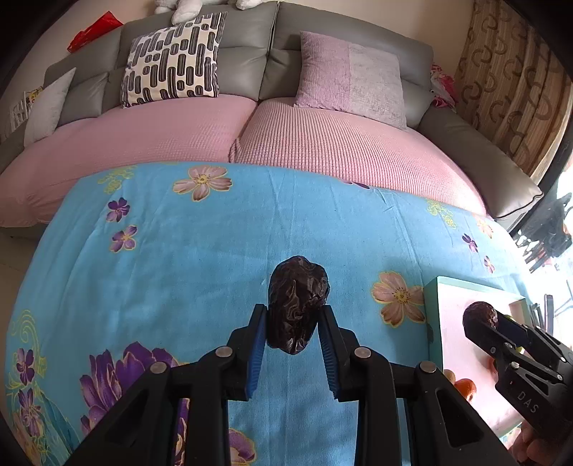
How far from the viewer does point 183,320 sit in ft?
0.606

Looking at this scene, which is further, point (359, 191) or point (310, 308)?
point (359, 191)

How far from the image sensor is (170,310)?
0.612 ft

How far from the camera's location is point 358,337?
0.671 ft

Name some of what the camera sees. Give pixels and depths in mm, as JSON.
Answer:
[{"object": "tray", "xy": [455, 344], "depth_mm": 204}, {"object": "dark wrinkled date", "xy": [295, 305], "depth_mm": 112}, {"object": "blue flowered cloth", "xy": [178, 269], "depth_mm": 214}]

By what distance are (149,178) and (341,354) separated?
35.6 cm

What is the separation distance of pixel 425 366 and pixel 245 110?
2.560 ft

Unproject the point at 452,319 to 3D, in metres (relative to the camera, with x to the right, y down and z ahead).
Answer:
(0.216, 0.089, 0.225)

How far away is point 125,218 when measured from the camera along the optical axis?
0.775 ft

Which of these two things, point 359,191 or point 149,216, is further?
point 359,191

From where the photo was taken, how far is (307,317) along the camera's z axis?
0.115 meters

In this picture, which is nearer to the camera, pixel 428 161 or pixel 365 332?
pixel 365 332

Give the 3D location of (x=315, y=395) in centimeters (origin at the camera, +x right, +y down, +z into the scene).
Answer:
(2.2, 12.5, 16.4)

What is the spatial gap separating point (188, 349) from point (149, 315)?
54 millimetres

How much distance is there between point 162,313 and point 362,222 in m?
0.279

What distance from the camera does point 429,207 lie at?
1.197 feet

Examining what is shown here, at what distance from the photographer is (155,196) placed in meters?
0.265

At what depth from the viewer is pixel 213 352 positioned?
7.7 cm
